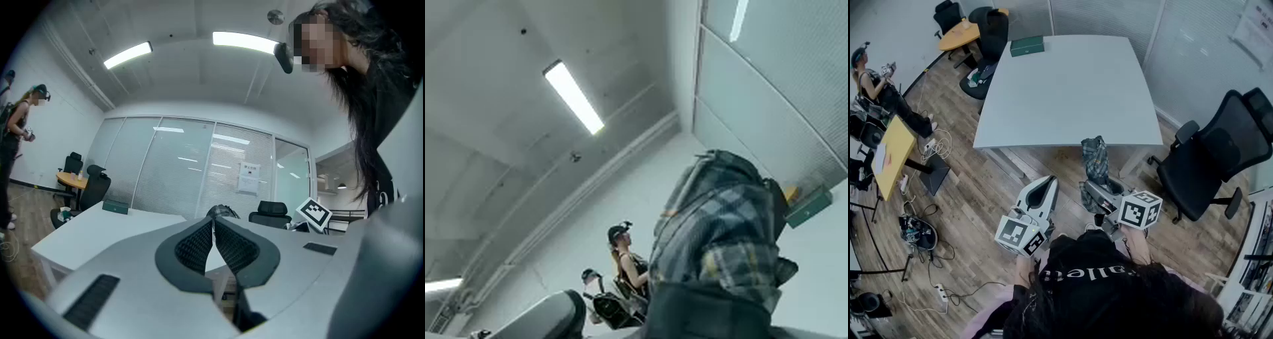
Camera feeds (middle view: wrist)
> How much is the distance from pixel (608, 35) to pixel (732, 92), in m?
1.76
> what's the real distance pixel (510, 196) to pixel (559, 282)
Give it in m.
1.63
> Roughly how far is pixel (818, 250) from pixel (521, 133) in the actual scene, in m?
3.51
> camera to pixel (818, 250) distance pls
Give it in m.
0.53
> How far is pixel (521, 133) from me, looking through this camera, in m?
3.21
